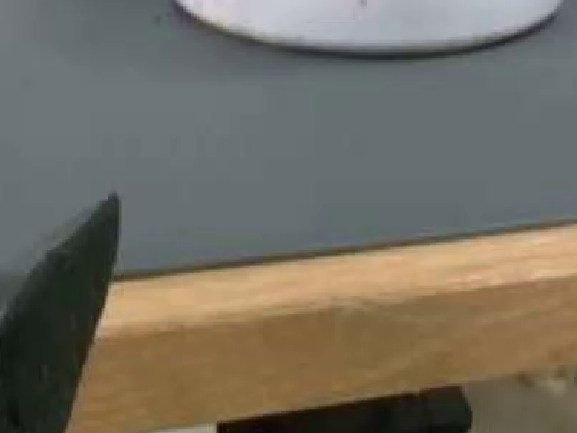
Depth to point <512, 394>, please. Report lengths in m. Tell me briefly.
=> The distance from the camera to point <512, 394> is 1.372 m.
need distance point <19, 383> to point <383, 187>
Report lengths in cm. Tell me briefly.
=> The straight-line distance between point <19, 383> and point <383, 187> is 12.2 cm.
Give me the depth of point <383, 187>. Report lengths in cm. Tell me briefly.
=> Point <383, 187> appears at a camera distance of 19.7 cm.
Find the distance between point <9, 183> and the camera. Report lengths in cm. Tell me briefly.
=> Looking through the camera, point <9, 183> is about 20.1 cm away.
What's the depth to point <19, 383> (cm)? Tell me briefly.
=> In this image, the depth of point <19, 383> is roughly 9.5 cm.
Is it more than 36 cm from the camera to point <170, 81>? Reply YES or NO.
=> NO
